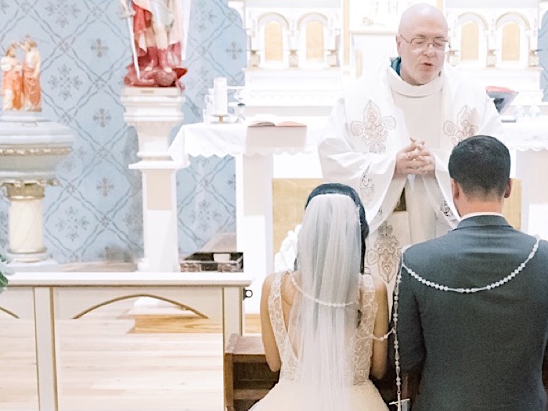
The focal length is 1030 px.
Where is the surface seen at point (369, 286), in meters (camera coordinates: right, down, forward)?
(0.27, 0.23, 2.88)

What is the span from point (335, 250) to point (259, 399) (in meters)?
0.74

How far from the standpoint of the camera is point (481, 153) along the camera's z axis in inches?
106

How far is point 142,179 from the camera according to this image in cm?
885

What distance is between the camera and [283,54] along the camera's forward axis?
8472 millimetres

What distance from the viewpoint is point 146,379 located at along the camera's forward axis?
5.59 m

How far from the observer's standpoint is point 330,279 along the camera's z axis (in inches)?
109

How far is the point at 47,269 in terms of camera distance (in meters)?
8.90

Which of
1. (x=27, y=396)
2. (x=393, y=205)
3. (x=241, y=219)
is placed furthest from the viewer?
(x=241, y=219)

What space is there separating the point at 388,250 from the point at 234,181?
19.3 ft

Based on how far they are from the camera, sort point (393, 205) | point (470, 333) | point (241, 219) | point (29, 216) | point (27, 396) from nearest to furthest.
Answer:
point (470, 333), point (393, 205), point (27, 396), point (241, 219), point (29, 216)

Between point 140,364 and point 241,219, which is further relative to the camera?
point 241,219

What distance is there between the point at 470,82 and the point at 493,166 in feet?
4.98

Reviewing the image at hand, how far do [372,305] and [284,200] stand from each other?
453 centimetres

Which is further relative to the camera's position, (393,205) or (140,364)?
(140,364)

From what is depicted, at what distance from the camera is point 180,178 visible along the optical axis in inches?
387

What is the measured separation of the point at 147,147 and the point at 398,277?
5209mm

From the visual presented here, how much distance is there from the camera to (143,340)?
21.5ft

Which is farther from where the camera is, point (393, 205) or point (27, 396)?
point (27, 396)

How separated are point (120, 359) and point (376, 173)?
2.71m

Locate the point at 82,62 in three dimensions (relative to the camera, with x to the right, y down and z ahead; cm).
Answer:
(-172, -130, 972)

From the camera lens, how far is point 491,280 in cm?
265

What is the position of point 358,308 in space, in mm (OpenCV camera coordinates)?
(237, 285, 2852)
